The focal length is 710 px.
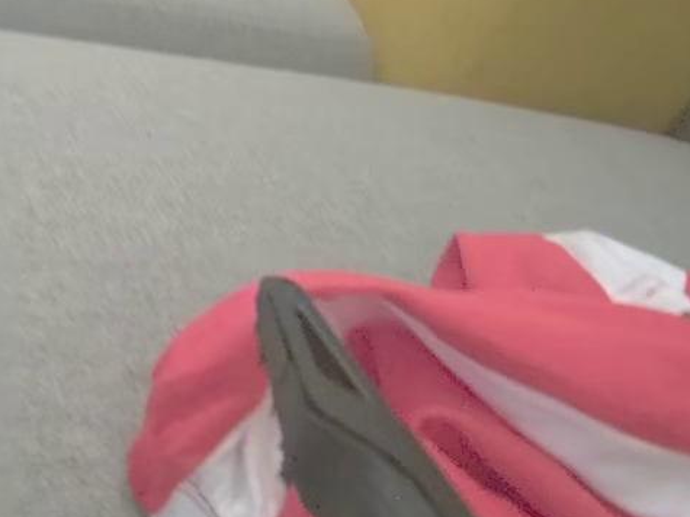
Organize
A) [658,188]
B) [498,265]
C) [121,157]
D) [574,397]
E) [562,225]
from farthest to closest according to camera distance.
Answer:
[658,188] > [562,225] > [121,157] > [498,265] > [574,397]

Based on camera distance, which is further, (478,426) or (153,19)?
(153,19)

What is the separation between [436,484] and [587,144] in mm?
497

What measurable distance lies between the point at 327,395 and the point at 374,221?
0.780ft

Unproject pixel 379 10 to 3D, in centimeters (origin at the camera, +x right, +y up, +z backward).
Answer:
(3.3, 24.6, -74.2)

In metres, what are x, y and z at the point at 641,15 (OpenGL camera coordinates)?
(0.242, 0.208, -0.695)

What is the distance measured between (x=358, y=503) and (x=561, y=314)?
95 millimetres

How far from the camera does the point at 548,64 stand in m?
0.695

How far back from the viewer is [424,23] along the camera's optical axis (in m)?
0.707

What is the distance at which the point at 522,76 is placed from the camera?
696 mm

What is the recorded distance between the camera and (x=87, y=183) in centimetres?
25.5

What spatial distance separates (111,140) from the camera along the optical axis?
0.934 feet

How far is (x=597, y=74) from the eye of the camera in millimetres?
725

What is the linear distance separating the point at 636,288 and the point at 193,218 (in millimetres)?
140

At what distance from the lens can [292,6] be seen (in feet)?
2.044

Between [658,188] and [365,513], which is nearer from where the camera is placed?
[365,513]

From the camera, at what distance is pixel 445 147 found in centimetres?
42.4

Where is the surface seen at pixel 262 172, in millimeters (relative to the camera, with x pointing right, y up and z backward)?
(-35, 38, -314)

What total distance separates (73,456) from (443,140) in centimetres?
30.7

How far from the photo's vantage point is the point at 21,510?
157 millimetres

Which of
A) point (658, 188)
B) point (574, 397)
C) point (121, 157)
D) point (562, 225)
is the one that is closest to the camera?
point (574, 397)

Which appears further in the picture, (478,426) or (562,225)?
(562,225)
